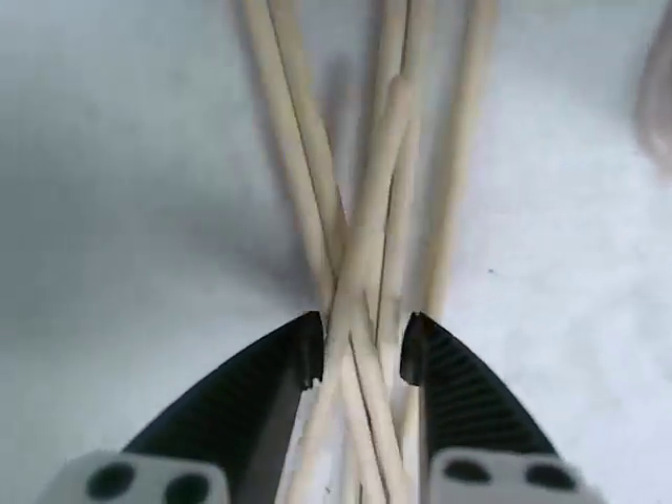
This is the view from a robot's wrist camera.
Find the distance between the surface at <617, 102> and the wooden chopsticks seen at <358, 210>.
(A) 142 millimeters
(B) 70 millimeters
B
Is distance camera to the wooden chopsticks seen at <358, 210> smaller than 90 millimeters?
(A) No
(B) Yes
A
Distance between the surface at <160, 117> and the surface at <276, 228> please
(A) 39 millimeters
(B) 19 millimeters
A
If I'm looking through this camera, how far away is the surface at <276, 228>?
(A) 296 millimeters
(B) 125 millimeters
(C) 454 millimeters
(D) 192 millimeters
B
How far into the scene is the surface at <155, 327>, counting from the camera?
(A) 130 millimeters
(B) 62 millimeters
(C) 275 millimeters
A
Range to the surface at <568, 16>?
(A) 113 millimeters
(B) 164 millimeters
A
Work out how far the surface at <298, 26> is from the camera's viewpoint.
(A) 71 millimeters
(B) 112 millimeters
B
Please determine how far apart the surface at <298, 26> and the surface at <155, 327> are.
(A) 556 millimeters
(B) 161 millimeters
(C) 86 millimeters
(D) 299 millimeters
C
